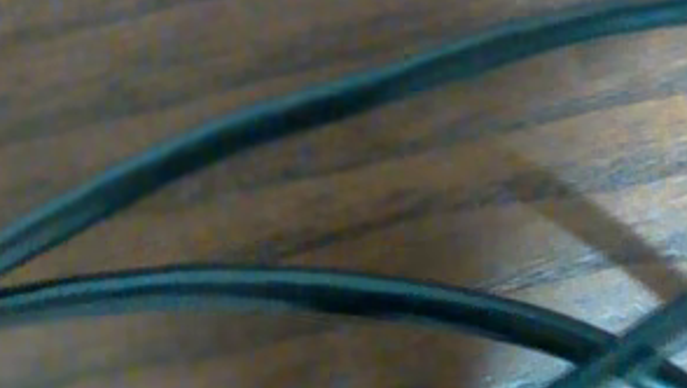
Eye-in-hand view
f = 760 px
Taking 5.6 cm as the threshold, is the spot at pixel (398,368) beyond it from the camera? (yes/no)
Yes
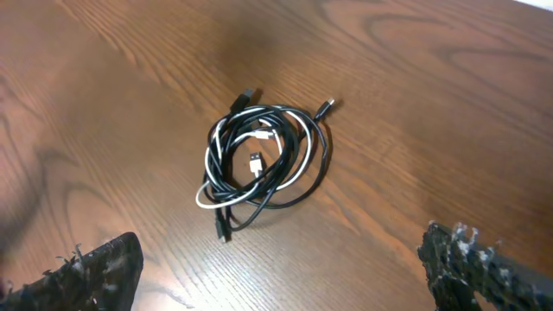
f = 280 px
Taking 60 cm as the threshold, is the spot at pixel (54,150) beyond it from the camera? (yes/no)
No
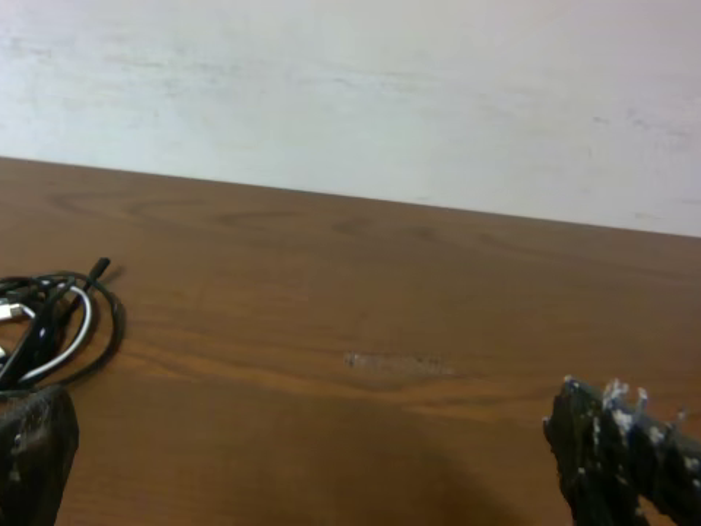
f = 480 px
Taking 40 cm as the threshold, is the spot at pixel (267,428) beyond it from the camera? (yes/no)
No
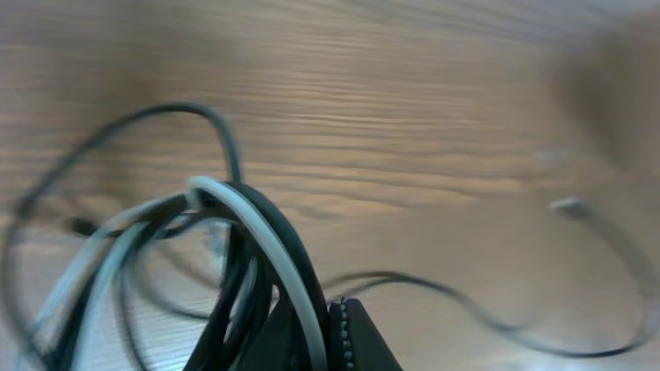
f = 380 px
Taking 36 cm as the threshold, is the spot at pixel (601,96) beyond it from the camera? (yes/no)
Yes
